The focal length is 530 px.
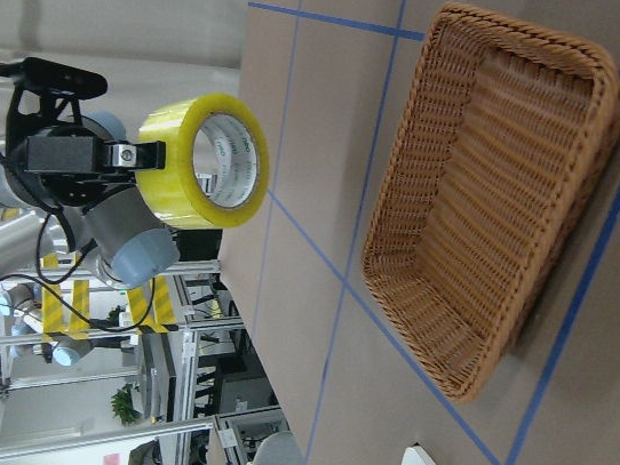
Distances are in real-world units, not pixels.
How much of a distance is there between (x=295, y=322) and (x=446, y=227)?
1.748ft

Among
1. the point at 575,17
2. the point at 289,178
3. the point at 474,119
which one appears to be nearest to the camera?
the point at 575,17

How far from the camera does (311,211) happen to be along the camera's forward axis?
3.283 feet

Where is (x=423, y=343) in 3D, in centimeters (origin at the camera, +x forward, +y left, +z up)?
(56.9, -12.2, -11.9)

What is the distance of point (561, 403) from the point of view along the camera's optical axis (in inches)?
18.76

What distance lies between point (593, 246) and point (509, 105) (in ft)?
0.538

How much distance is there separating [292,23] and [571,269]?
82.9cm

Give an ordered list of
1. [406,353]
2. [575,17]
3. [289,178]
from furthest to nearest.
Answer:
[289,178] > [406,353] > [575,17]

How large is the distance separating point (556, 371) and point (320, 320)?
0.526 metres

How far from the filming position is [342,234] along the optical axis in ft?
2.882

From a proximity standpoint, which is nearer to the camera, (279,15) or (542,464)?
(542,464)

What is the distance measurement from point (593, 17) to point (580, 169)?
159 millimetres

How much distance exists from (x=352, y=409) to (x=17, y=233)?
1.842 feet

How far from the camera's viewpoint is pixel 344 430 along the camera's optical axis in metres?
0.878

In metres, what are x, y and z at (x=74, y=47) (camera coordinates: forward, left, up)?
(1.789, 0.808, 0.637)

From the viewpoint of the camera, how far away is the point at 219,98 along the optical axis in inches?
17.48

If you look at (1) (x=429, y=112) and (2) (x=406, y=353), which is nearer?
(1) (x=429, y=112)

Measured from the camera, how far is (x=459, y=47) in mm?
545

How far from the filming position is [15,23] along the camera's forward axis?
171.5 centimetres

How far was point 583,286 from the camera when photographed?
450 millimetres

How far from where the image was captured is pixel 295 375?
42.50 inches

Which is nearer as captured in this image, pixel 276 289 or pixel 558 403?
pixel 558 403

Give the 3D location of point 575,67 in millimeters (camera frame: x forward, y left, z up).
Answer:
(421, -214, 133)
